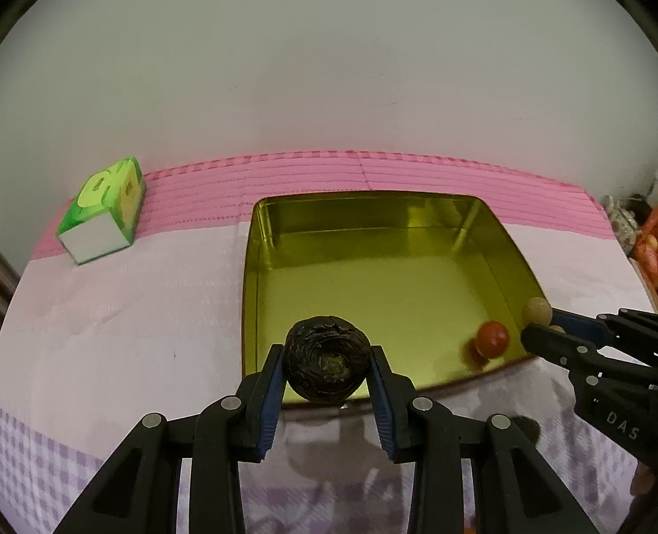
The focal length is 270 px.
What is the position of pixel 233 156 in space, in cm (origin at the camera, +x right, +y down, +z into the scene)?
(-14.7, -17.3, 37.6)

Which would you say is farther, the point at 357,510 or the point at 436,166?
the point at 436,166

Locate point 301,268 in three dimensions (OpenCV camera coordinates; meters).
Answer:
(-0.025, 0.001, 0.245)

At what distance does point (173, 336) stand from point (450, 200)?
0.971 feet

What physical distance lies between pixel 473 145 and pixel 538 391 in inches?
15.67

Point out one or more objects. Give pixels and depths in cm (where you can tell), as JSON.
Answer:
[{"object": "dark wrinkled fruit", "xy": [326, 364], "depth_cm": 10.2}, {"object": "small red fruit", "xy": [492, 339], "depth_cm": 17.7}, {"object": "gold-lined tin", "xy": [254, 258]}, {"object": "green tissue box", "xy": [103, 216], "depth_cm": 21.9}]

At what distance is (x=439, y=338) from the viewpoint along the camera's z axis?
0.204 meters

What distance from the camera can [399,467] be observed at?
0.459ft

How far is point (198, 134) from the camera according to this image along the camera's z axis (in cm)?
33.9

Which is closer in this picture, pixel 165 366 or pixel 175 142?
pixel 165 366

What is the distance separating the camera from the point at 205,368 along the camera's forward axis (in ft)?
0.591

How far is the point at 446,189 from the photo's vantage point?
347 mm

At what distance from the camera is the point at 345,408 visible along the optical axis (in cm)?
16.8

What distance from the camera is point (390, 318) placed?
21.6 cm

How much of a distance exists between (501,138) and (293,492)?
0.566 metres

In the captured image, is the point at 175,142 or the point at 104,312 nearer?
the point at 104,312

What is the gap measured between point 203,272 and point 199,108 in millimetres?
256

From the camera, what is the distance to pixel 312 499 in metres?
0.125
